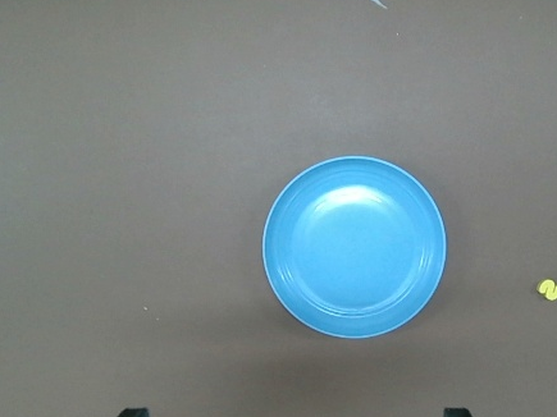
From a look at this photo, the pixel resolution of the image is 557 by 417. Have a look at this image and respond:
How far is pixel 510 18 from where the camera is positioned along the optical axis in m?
0.53

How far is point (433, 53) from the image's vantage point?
1.767 feet

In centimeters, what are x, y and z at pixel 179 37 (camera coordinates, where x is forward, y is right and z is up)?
(56.4, -10.6, 18.7)

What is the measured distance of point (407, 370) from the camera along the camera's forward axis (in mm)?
548

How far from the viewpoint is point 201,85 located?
56.3 centimetres

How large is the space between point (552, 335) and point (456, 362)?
0.12 m

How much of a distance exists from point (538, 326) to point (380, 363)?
18.5 cm

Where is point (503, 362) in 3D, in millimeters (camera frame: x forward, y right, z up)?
(537, 258, -177)

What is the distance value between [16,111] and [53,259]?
0.17 meters

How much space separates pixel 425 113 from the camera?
0.54 m

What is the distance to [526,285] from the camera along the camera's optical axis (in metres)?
0.53

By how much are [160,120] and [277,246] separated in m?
0.19

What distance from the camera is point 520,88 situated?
1.740ft

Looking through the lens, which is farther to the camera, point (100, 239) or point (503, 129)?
point (100, 239)

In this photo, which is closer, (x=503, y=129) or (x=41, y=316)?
(x=503, y=129)

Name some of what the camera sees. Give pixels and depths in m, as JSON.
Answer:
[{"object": "blue plate", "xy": [354, 246], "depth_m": 0.544}]

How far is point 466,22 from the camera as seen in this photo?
0.54 meters
